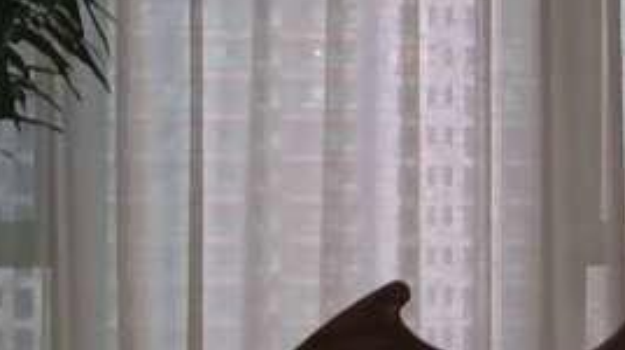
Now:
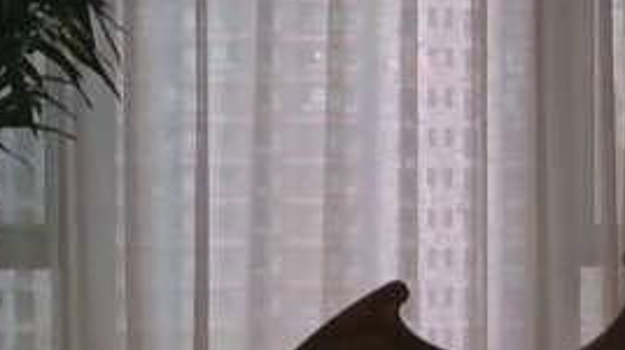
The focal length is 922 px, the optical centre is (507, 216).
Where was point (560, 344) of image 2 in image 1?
[567, 346]
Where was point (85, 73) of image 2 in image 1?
[73, 64]
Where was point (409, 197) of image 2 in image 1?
[410, 194]
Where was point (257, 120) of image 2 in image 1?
[254, 114]
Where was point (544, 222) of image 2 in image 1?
[550, 221]
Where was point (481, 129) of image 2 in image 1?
[485, 124]
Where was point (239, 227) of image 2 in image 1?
[234, 225]
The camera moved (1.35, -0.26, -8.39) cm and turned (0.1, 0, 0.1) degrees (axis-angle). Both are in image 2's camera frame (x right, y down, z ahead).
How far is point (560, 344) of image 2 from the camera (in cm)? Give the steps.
In image 1: (567, 346)
Lens distortion: small
Without the rotation = (567, 346) rotated by (-0.1, 0, -0.1) degrees = (567, 348)
Shift in x = 567 - 560 = 7 px, too small to triangulate
Estimated depth ≈ 268.7 cm
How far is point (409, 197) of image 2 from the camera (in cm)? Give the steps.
In image 1: (410, 194)
Lens distortion: small
Without the rotation = (410, 194) rotated by (-0.1, 0, -0.1) degrees = (410, 196)
Shift in x = 410 - 409 = 1 px, too small to triangulate
Estimated depth ≈ 264.5 cm
